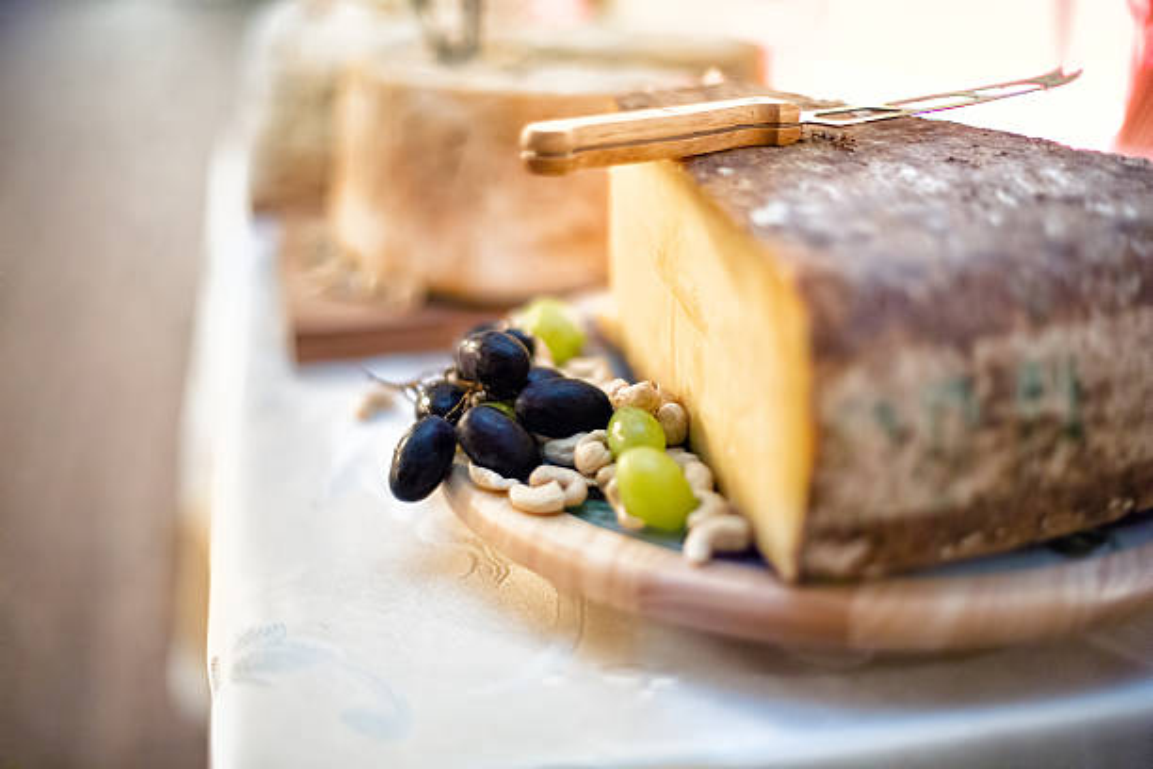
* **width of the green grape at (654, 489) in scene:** 2 cm
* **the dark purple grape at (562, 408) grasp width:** 2 cm
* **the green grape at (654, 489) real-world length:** 3 cm
